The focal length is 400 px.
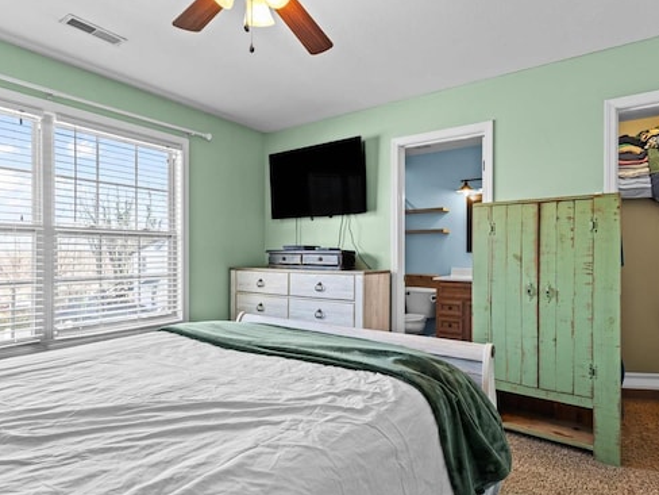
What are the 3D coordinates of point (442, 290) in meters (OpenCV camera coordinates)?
(1.15, 0.43, 3.98)

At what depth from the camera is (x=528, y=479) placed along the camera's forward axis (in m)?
1.95

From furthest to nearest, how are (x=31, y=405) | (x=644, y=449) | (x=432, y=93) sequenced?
(x=432, y=93) → (x=644, y=449) → (x=31, y=405)

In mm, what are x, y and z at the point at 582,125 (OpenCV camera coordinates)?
(1715, -827, 2609)

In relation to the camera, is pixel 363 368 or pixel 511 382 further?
pixel 511 382

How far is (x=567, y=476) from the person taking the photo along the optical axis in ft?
6.39

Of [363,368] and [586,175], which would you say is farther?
[586,175]

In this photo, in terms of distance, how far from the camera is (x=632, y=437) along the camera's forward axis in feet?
7.78

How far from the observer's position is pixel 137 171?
3474 millimetres

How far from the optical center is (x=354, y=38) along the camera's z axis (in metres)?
2.54

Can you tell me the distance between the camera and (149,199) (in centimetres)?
355

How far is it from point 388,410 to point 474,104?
2721 mm

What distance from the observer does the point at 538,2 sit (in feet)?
6.89

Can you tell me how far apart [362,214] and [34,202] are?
7.96 feet

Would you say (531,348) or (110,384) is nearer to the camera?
(110,384)

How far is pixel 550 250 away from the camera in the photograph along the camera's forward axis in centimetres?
225

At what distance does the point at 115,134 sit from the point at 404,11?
236 centimetres

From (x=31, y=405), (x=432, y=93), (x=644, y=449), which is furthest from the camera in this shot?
(x=432, y=93)

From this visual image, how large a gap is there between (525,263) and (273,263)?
2380mm

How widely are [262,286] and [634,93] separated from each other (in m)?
3.18

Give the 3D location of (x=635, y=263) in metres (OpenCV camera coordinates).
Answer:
(2.65, 0.13, 3.27)

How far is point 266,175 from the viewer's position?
4463 millimetres

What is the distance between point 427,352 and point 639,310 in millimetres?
2709
